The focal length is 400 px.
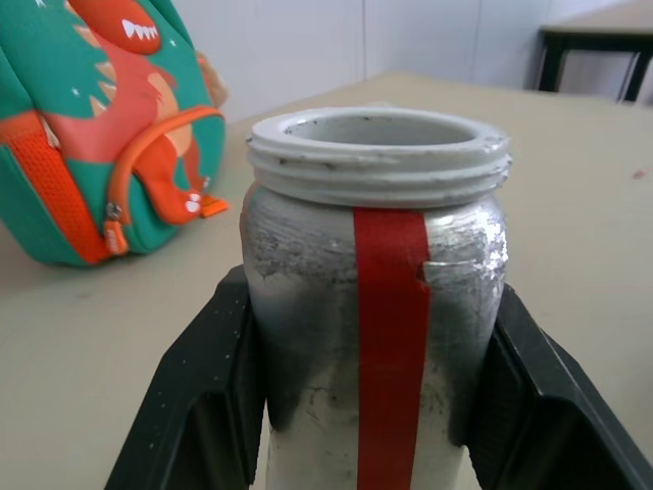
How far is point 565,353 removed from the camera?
0.205ft

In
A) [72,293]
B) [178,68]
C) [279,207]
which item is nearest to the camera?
[279,207]

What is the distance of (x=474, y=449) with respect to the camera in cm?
7.3

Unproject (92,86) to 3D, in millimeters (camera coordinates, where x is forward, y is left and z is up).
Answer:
(293, 174, 118)

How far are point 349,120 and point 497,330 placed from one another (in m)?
0.048

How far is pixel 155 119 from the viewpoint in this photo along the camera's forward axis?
34.0cm

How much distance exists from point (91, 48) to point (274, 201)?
12.96 inches

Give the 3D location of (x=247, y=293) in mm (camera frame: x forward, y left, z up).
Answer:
(75, 15, -9)

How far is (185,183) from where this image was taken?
349 mm

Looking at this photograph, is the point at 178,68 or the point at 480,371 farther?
the point at 178,68

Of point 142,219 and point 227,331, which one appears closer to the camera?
point 227,331

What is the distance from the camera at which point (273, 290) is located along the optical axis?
0.063 metres

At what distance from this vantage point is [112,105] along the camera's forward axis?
0.305 meters

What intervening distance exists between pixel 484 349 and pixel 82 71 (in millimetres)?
336

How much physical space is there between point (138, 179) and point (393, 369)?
0.992 ft

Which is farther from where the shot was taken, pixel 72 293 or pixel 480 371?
pixel 72 293

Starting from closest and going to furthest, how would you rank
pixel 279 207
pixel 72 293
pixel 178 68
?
pixel 279 207 < pixel 72 293 < pixel 178 68

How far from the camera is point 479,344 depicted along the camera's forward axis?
2.53 inches

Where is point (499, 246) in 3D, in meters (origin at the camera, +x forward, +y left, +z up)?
(0.062, -0.027, 0.000)

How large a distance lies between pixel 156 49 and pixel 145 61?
0.024 m

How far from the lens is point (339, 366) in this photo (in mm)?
62

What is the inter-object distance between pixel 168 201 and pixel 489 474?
0.307m

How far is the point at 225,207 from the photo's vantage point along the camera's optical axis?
38.7 cm
